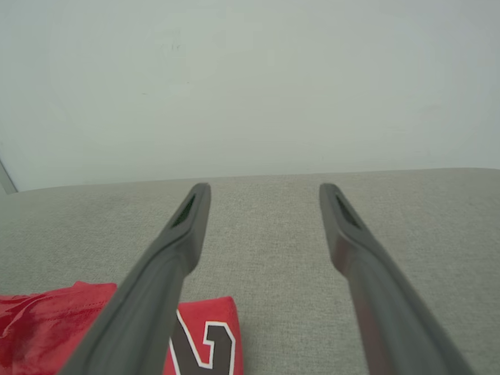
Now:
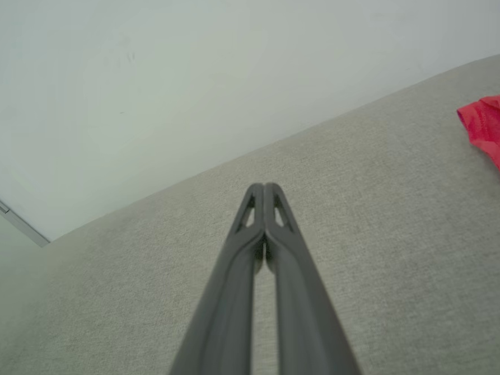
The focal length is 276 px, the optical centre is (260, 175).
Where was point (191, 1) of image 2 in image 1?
[252, 23]
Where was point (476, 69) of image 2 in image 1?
[482, 177]
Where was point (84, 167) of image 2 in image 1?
[85, 130]
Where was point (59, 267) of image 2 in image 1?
[30, 223]
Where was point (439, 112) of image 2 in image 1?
[444, 205]
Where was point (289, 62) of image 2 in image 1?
[318, 108]
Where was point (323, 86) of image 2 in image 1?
[340, 140]
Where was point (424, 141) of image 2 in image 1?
[426, 227]
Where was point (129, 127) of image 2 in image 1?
[146, 110]
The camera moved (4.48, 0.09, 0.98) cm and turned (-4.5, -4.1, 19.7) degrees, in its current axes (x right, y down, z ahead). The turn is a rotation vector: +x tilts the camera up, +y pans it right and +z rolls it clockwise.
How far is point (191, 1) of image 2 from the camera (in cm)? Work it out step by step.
Same point in image 1: (252, 23)
Lens distortion: small
Corrected for the turn = (252, 23) rotated by (4.5, 4.1, -19.7) degrees = (215, 4)
Disparity in x = 215 - 191 = 24 px
Pixels from centre = 215 - 260 = -45 px
Depth = (focal length * move right - pixels from centre * move ahead) / disparity = (276 * 4.48 - (-45) * 0.98) / 24 = (1236.48 - (-44.1)) / 24 = 1280.58 / 24 = 53.4 cm
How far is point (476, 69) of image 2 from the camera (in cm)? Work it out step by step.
Same point in image 1: (482, 177)
Lens distortion: too large to triangulate
Estimated depth ≈ 39.6 cm
